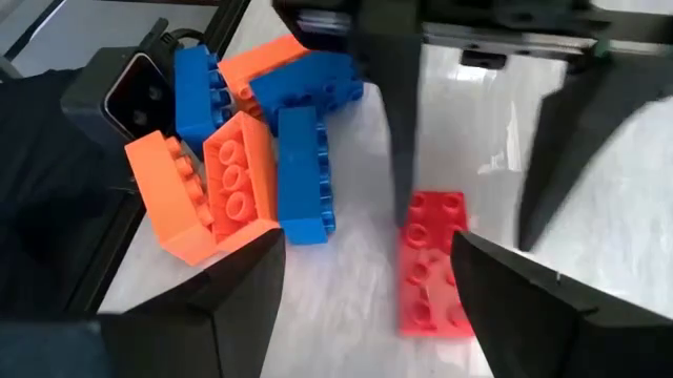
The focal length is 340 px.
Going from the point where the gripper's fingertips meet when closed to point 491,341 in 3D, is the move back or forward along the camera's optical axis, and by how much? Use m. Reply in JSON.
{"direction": "back", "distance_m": 0.024}

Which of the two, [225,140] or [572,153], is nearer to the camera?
[572,153]

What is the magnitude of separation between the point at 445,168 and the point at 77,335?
0.596ft

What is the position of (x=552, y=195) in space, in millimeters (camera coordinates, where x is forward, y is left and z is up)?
(139, -89, -3)

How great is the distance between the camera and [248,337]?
7.5 centimetres

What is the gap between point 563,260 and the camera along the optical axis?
0.162 meters

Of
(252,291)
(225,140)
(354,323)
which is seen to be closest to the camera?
(252,291)

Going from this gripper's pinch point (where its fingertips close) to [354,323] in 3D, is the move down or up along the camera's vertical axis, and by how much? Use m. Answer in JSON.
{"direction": "down", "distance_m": 0.045}

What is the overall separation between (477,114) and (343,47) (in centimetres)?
10.8

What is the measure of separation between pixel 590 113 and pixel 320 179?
0.362ft

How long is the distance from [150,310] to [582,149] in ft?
0.488

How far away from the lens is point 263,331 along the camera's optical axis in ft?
0.275

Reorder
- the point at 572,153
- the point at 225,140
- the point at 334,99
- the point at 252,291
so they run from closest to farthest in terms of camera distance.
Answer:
1. the point at 252,291
2. the point at 572,153
3. the point at 225,140
4. the point at 334,99

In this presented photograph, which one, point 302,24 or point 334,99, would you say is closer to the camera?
point 302,24

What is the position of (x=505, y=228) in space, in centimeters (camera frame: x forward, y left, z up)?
(17.3, -8.6, -2.1)

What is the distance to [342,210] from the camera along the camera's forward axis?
0.185m

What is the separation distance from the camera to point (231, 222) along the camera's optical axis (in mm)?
163

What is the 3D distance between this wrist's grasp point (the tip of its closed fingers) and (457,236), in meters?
0.028

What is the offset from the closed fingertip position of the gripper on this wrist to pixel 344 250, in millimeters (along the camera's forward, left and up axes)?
(66, 6, -14)

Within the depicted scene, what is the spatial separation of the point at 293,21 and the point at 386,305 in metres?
0.130

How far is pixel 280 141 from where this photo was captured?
0.566 ft

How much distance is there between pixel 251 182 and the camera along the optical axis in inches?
6.27

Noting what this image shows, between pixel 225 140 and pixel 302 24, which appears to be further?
pixel 225 140

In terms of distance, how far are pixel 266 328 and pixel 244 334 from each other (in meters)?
0.015

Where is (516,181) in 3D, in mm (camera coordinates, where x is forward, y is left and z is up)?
(184, -98, 4)

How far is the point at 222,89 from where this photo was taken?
20.5 centimetres

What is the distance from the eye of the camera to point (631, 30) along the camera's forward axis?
0.117m
